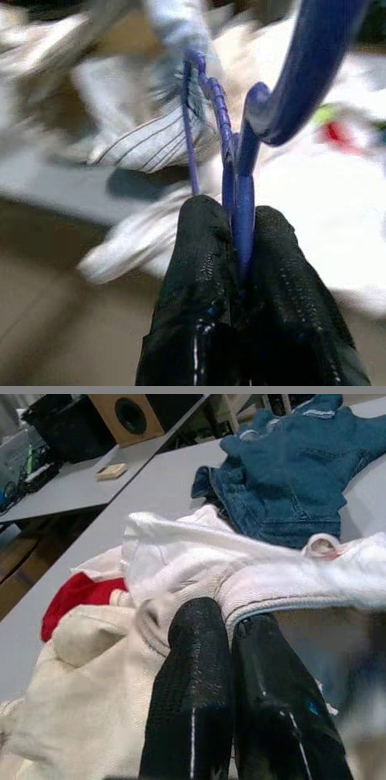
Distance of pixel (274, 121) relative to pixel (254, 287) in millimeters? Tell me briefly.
Best guess: 34 mm.
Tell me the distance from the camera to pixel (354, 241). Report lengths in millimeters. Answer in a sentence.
It's 206 mm away.
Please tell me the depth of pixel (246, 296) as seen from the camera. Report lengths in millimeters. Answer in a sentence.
I'd estimate 69 mm.
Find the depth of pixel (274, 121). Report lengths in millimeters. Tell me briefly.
Estimated at 57 mm.
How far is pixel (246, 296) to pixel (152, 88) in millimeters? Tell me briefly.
Close to 250 mm.
